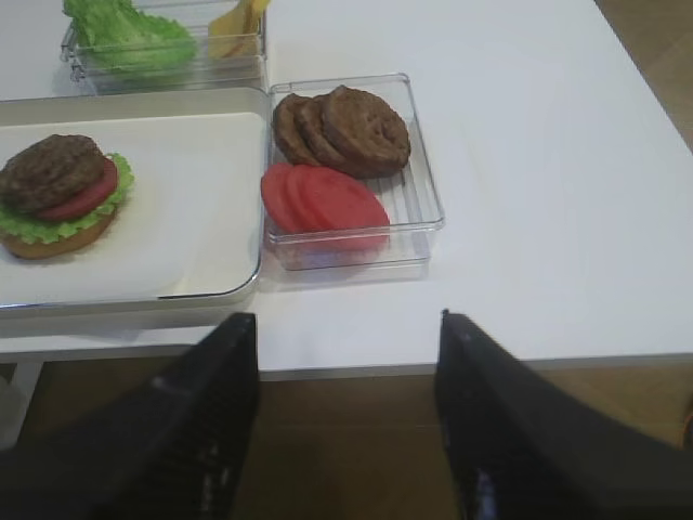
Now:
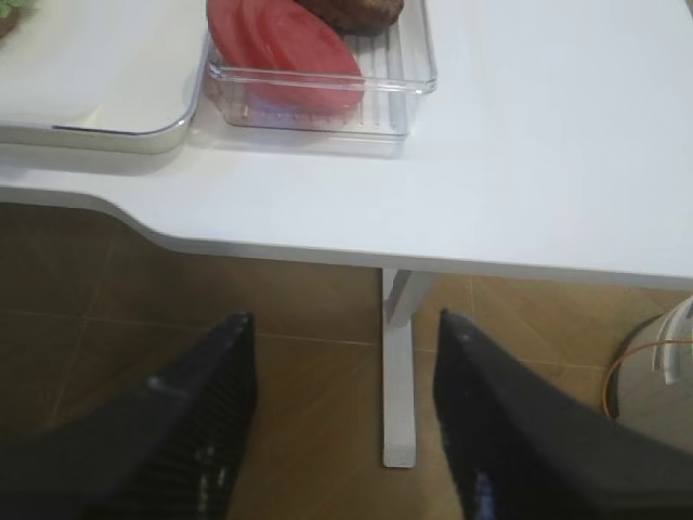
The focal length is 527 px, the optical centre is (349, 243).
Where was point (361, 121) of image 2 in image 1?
[390, 251]
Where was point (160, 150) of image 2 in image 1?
[237, 300]
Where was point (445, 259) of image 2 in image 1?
hidden
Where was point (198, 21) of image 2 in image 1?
[253, 187]
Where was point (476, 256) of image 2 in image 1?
hidden
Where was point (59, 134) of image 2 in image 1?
[163, 302]
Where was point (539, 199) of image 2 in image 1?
[548, 297]
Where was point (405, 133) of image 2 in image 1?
[428, 256]
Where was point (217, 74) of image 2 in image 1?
[274, 239]
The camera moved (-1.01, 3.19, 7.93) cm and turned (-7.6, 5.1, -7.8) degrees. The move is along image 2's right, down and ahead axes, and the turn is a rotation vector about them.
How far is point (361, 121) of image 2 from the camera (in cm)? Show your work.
Match in image 1: (390, 251)
Lens distortion: small
Without the rotation = (390, 251) rotated by (7.6, -5.1, 7.8) degrees = (346, 183)
Parallax in y = 183 - 121 = 62 px
Pixels from centre = 183 - 243 = -60 px
Depth = (focal length × move down - pixels from centre × move ahead) / parallax = (527 × 3.19 - (-60) × 7.93) / 62 = (1681.13 - (-475.8)) / 62 = 2156.93 / 62 = 34.8 cm
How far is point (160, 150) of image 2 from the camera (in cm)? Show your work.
Match in image 1: (237, 300)
Lens distortion: small
Without the rotation = (237, 300) rotated by (7.6, -5.1, 7.8) degrees = (185, 211)
Parallax in y = 211 - 150 = 61 px
Pixels from centre = 211 - 243 = -32 px
Depth = (focal length × move down - pixels from centre × move ahead) / parallax = (527 × 3.19 - (-32) × 7.93) / 61 = (1681.13 - (-253.76)) / 61 = 1934.89 / 61 = 31.7 cm
